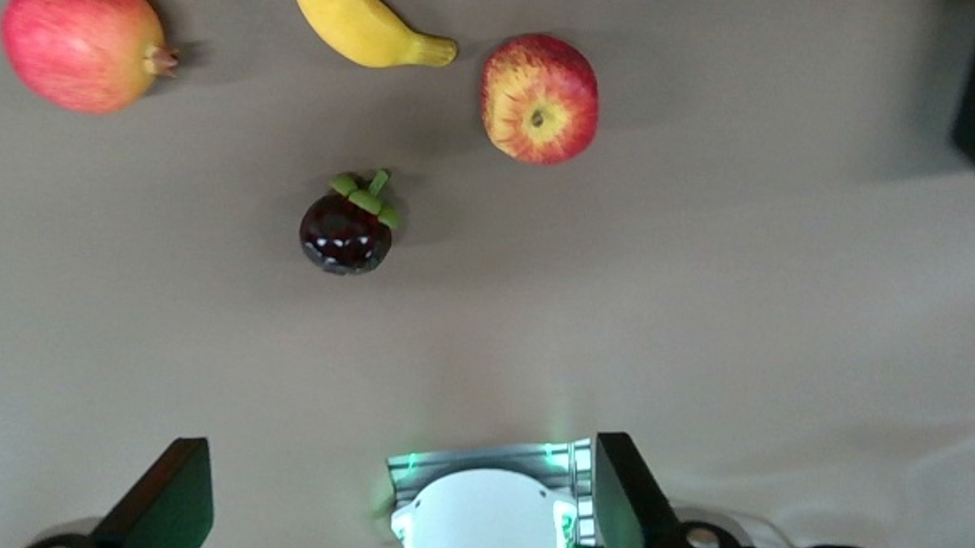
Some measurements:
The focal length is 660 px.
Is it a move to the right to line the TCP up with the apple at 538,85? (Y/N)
Y
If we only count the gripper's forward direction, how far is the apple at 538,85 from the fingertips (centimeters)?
20.2cm
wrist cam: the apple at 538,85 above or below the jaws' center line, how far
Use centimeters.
up: 10.9cm
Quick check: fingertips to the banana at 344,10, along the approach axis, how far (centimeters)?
20.9cm
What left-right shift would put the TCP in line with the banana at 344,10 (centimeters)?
left: 4.7cm
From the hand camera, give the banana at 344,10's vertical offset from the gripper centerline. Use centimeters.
up: 15.0cm
